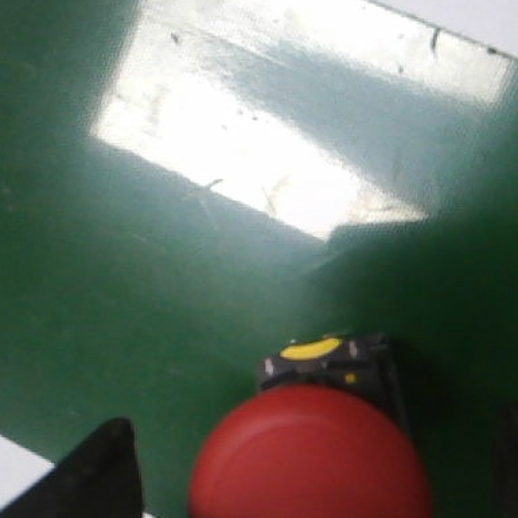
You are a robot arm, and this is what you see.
wrist camera vertical offset from the gripper axis to the green conveyor belt at column 86, row 242 Answer: Up by 0.016 metres
Which way should the end effector shift to line up with the green conveyor belt at column 86, row 242, left or right? Answer: Left
How much lateral travel brings the tool tip in line with the red button at column 310, row 502? Answer: Left by 0.003 metres
The green conveyor belt at column 86, row 242 — depth? Answer: 0.185 metres
Camera distance of the red button at column 310, row 502? Answer: 0.106 metres
